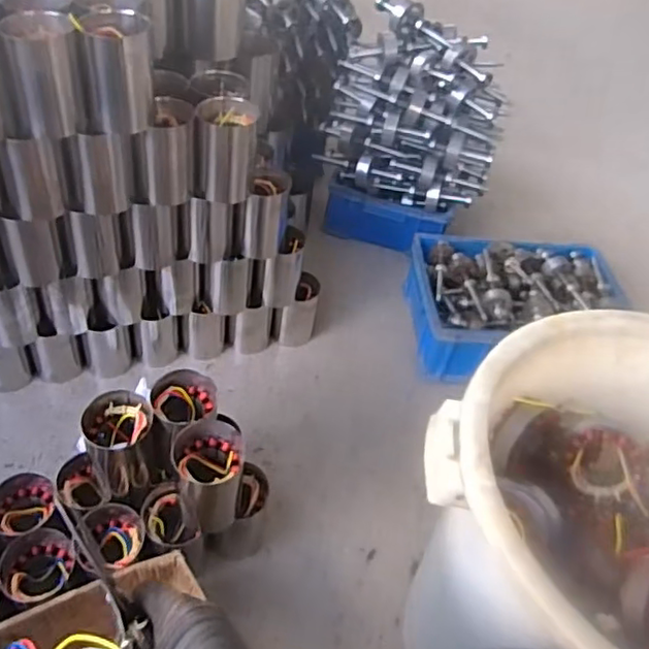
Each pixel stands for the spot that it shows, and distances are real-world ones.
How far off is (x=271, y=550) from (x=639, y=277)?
43.69 inches

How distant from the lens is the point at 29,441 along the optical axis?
1.025 meters

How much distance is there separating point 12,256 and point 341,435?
24.42 inches

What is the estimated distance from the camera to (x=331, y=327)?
1.301 meters

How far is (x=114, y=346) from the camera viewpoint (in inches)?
43.24

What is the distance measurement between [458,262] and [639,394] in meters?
0.524

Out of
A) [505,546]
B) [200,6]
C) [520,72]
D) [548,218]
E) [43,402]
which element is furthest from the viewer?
[520,72]

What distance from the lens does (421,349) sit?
4.027 feet

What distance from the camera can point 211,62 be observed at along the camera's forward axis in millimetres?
1049

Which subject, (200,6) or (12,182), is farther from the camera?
(200,6)

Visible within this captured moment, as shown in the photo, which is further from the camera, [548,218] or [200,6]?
[548,218]

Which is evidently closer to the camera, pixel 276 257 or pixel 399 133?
pixel 276 257

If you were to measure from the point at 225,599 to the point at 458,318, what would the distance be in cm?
61.6

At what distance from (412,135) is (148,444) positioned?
0.796m

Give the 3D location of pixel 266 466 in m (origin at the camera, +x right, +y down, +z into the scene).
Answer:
(-0.101, 0.240, 1.070)

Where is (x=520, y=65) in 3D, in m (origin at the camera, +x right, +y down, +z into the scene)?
(0.690, -0.923, 2.220)

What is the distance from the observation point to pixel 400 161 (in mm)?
1298

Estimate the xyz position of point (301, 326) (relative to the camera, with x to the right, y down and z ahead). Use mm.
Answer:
(-46, 2, 1200)

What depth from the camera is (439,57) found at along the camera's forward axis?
1.225 meters

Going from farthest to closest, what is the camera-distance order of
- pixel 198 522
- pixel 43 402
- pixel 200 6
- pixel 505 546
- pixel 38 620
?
1. pixel 43 402
2. pixel 200 6
3. pixel 198 522
4. pixel 38 620
5. pixel 505 546

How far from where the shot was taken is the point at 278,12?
1.300m

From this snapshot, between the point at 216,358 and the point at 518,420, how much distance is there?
25.57 inches

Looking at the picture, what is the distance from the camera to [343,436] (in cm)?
111.8
